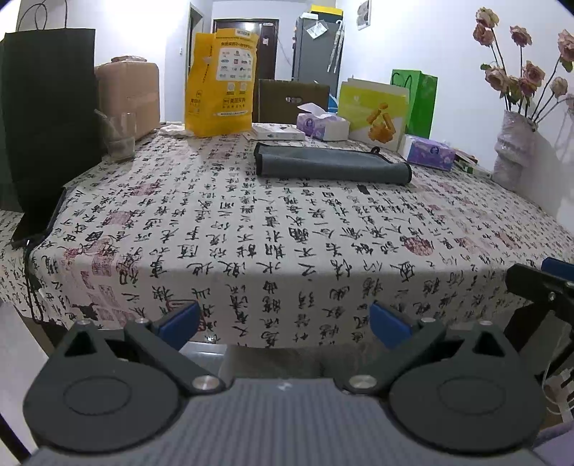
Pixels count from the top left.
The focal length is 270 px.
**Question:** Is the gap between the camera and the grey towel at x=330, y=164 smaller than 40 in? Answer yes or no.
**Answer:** Yes.

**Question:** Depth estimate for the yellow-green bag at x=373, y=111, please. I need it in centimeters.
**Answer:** 69.1

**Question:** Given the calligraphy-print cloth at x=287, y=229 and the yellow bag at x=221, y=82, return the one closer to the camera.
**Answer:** calligraphy-print cloth

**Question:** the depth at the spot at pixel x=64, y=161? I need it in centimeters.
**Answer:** 37.2

